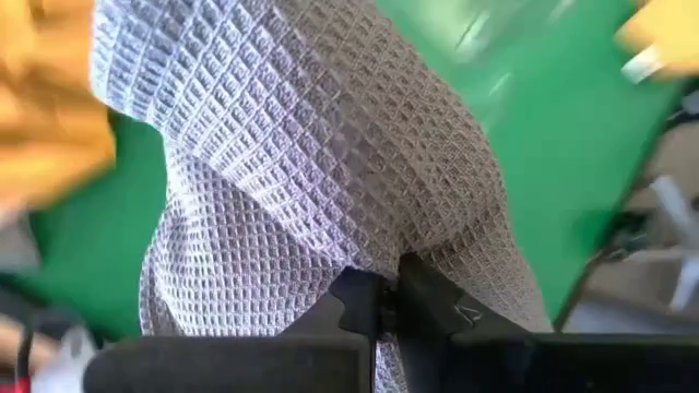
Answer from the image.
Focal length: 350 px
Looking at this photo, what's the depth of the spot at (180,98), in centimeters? 9.2
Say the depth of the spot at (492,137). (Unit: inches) 17.8
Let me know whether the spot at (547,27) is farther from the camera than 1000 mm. nope
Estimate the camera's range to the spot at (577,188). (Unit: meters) 0.489
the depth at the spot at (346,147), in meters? 0.092
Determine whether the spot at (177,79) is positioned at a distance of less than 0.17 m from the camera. yep
